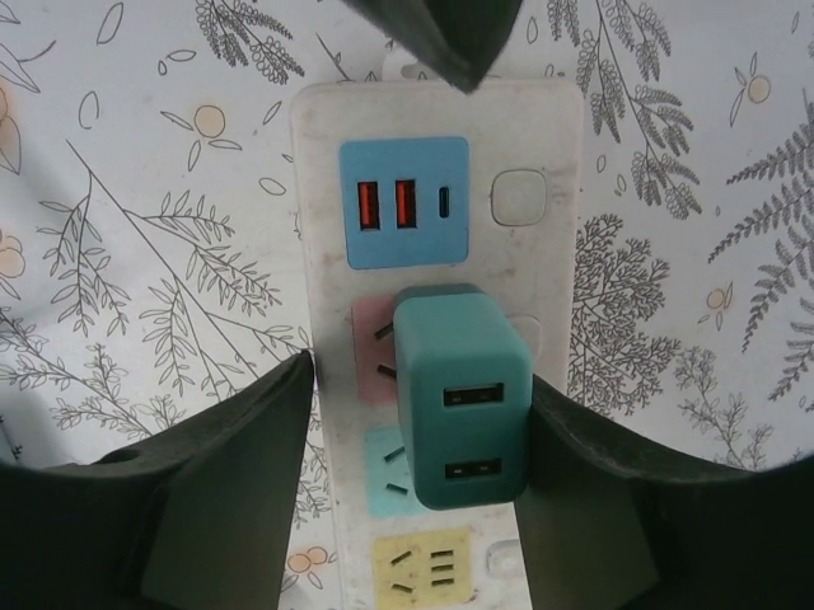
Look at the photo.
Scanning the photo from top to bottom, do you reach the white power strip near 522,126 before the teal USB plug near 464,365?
yes
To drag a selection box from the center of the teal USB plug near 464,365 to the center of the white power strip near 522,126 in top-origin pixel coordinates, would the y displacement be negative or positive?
negative
